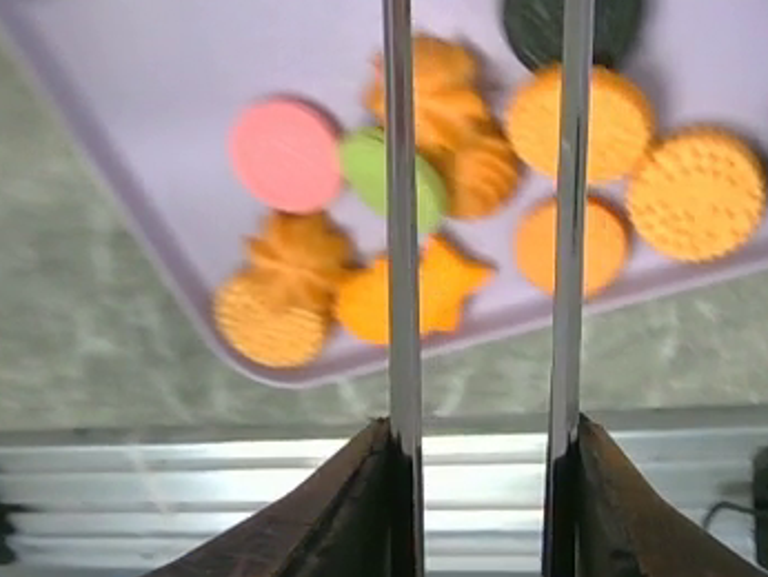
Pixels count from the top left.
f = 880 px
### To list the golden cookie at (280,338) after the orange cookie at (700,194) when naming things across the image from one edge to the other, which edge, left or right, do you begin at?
right

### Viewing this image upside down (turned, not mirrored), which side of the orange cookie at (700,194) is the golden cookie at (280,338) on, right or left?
right

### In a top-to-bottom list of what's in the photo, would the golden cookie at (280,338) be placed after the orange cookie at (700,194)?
yes

